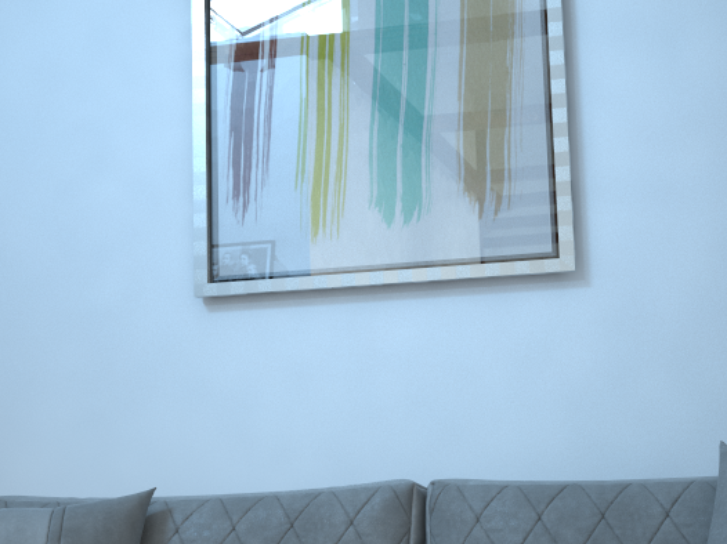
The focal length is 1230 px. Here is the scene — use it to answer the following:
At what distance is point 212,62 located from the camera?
3221 millimetres

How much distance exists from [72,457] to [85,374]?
212 millimetres

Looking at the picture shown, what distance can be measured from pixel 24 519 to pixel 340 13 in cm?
149

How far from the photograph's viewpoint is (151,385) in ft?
10.5

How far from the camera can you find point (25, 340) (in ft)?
10.9

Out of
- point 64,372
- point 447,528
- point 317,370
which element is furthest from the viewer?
point 64,372

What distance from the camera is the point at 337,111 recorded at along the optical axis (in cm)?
310

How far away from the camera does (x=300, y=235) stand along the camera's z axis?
3087 mm

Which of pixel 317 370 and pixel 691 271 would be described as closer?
pixel 691 271

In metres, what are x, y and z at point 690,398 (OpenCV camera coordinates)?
(0.76, 0.29, 2.78)

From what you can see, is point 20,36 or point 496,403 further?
point 20,36

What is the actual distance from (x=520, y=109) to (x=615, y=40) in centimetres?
29

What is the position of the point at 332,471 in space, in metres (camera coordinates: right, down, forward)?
(-0.07, 0.49, 3.02)

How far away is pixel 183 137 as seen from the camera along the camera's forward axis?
3.26m

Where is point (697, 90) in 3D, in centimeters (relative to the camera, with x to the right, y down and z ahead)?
(80, -44, 287)

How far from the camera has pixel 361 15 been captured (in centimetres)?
312

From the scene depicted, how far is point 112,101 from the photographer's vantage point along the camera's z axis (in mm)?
3330

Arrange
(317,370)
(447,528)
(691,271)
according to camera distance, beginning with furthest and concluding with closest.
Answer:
1. (317,370)
2. (691,271)
3. (447,528)

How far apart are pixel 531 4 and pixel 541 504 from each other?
132 centimetres

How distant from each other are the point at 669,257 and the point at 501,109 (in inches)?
21.5

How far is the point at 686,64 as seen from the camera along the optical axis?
2887mm

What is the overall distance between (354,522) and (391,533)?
0.07 metres

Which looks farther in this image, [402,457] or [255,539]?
[402,457]
